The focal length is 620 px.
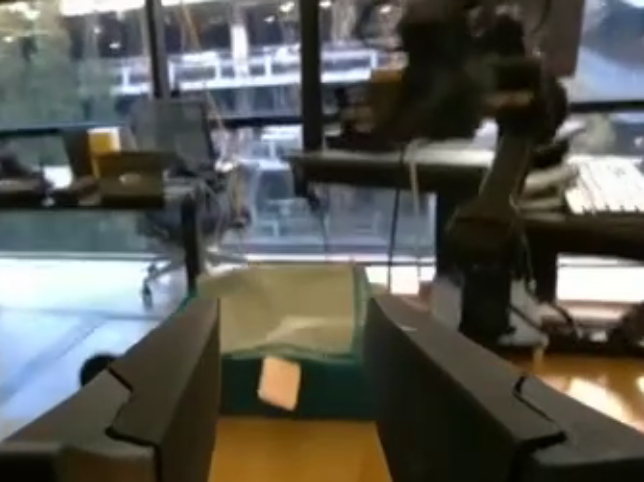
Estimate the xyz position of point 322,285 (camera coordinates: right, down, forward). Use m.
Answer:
(-0.002, 0.048, 0.691)

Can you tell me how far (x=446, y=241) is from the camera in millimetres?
757

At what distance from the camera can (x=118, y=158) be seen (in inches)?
81.36

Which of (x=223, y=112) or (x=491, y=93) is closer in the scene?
(x=491, y=93)

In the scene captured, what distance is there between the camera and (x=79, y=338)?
2.773 m

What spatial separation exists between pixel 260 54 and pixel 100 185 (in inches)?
66.40

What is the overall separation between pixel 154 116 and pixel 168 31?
1.648 ft

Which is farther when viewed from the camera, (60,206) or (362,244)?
(362,244)

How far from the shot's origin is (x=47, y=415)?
0.207ft

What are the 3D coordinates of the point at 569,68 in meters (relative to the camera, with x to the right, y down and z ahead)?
(0.540, -0.383, 1.438)

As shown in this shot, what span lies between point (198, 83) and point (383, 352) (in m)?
3.627

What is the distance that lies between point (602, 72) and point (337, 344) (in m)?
3.292

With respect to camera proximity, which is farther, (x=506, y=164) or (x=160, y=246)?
(x=160, y=246)

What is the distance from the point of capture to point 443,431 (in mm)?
77

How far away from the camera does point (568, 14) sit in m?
1.381

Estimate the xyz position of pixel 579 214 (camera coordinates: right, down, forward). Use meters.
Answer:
(0.397, -0.043, 1.030)

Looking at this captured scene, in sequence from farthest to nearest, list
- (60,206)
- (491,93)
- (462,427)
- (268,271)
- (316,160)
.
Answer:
(60,206), (316,160), (268,271), (491,93), (462,427)

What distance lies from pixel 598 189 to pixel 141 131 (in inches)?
111.21

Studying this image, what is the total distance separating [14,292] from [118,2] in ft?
5.837

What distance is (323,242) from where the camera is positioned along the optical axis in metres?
3.569

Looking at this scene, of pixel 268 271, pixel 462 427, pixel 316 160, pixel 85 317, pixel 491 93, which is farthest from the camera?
pixel 85 317

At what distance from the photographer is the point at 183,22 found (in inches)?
136.03

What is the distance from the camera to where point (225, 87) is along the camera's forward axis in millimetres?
3515
